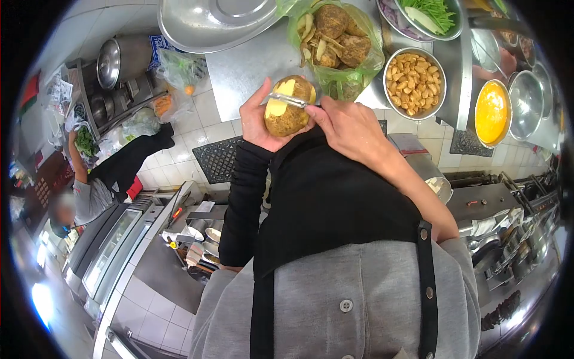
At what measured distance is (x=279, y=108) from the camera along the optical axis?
0.908ft

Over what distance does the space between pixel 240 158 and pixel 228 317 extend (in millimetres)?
255

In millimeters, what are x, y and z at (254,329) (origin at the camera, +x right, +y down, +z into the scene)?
(-40, 153, 146)

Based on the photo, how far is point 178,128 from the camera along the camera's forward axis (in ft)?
4.934

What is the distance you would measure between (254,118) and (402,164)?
10.13 inches

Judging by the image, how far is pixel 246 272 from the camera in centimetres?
22.9

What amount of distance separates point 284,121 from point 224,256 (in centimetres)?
29.3

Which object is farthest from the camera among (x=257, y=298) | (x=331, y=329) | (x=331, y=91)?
(x=331, y=91)

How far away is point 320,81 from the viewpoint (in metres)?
0.355

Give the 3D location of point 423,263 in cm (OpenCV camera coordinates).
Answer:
(15.7, 9.5, 16.1)

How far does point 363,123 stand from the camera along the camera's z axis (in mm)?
254

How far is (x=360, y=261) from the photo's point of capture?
174mm

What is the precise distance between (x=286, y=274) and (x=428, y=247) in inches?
7.15

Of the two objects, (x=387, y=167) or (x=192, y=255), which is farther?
(x=192, y=255)

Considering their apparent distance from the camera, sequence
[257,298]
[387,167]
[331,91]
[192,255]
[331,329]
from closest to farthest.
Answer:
[331,329], [257,298], [387,167], [331,91], [192,255]

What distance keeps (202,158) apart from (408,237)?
6.182ft

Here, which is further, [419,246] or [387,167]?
[387,167]

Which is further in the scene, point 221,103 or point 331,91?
point 221,103

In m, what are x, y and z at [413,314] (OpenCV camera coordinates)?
(0.123, 0.132, 0.118)

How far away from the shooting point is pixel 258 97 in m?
0.277

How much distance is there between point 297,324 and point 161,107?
5.913 ft

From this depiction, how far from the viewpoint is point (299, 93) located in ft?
0.903

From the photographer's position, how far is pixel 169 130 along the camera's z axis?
4.967ft
